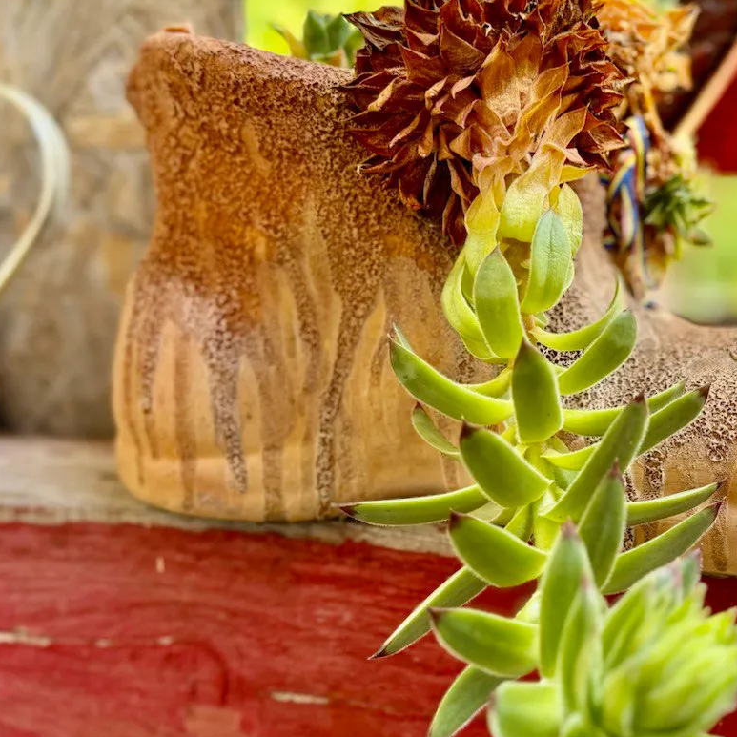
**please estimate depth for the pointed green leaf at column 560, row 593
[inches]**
7.8 in

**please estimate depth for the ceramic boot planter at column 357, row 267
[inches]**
11.6 in

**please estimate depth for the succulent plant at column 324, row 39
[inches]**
12.4 in

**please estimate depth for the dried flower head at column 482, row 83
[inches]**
9.6 in

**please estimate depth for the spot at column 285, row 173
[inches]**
11.6 in

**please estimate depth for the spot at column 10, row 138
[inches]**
16.2 in

